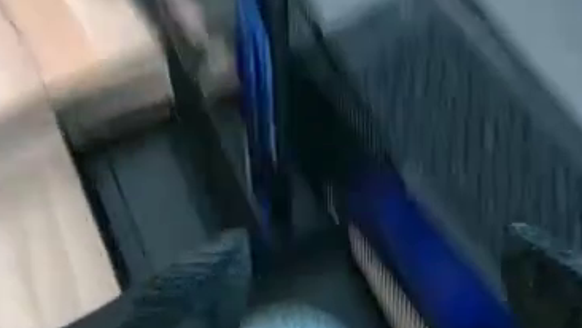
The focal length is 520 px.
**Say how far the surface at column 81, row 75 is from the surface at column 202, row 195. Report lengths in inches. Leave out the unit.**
9.5

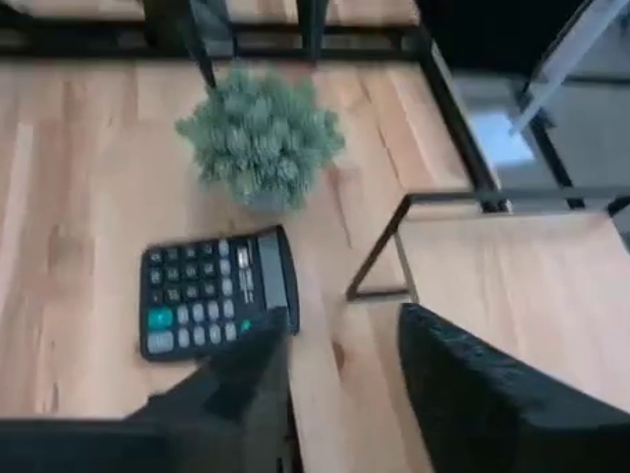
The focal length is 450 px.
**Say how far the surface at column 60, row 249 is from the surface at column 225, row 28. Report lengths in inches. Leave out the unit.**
14.4

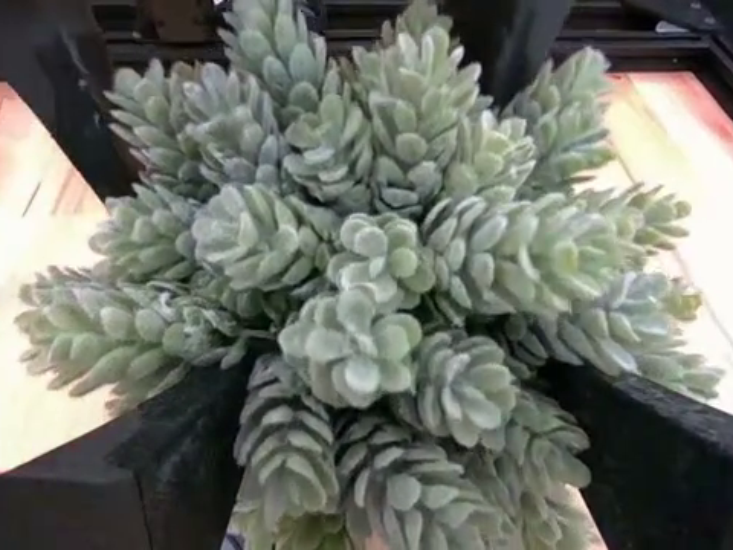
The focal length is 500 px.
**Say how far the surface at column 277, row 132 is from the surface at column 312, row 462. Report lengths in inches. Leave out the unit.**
2.3

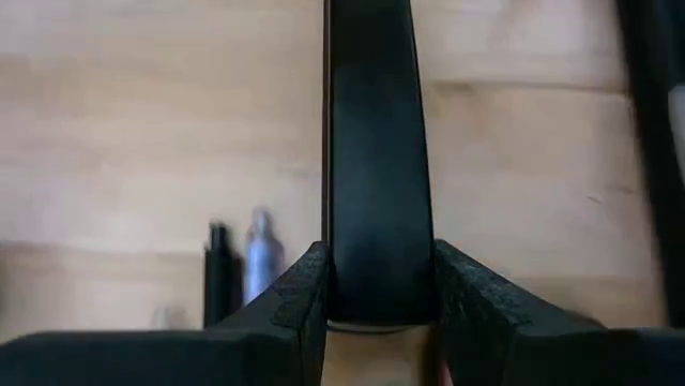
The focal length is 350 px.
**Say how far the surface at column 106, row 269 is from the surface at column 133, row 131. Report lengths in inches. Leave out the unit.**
2.4

